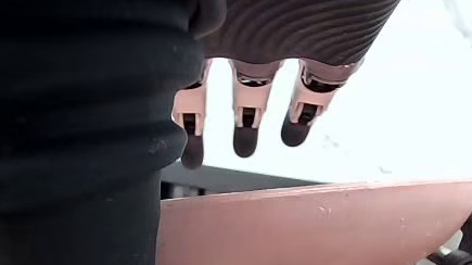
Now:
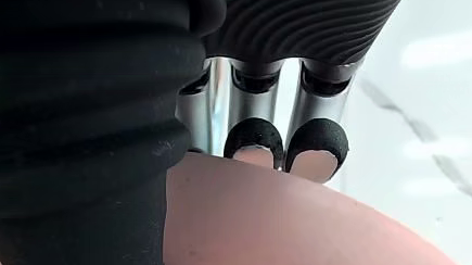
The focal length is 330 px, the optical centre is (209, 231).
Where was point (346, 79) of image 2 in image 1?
on the gripper
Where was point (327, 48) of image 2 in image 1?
on the gripper
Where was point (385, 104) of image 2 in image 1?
out of view
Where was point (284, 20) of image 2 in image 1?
on the gripper
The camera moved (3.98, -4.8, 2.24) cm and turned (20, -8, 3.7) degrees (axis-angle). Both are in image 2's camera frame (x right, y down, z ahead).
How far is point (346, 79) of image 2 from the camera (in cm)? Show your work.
Match in image 1: it moves with the camera, so can't triangulate
Depth by eye ~ 11.3 cm
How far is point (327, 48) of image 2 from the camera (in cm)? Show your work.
Match in image 1: it moves with the camera, so can't triangulate
Depth by eye ~ 8.4 cm
